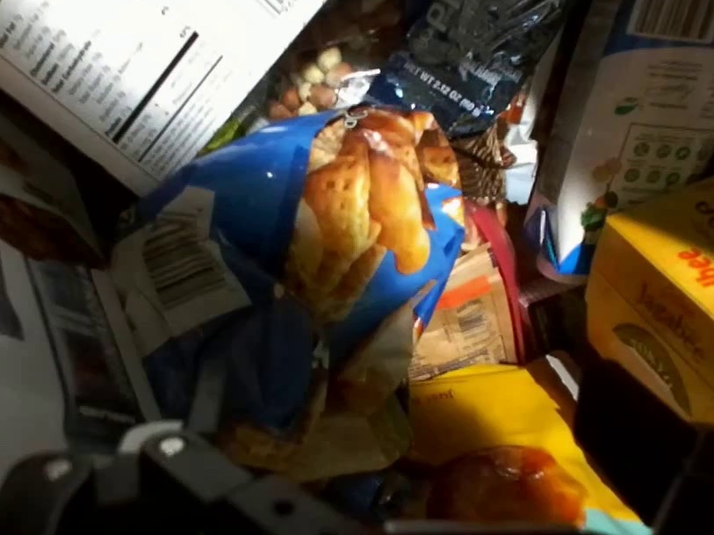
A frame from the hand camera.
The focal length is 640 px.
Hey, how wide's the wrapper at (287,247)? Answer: Roughly 0.120 metres.
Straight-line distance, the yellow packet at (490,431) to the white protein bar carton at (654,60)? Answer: Best guess: 0.162 metres.
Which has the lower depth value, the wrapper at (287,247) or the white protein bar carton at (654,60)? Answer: The nearer one is the wrapper.
